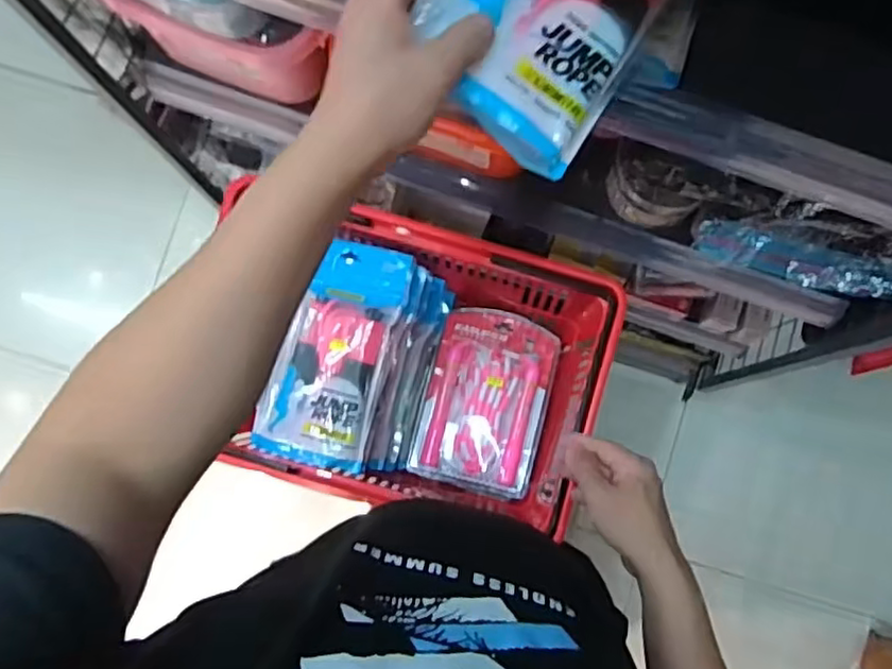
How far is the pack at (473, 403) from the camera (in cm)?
90.5
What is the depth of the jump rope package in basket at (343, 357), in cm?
79.8
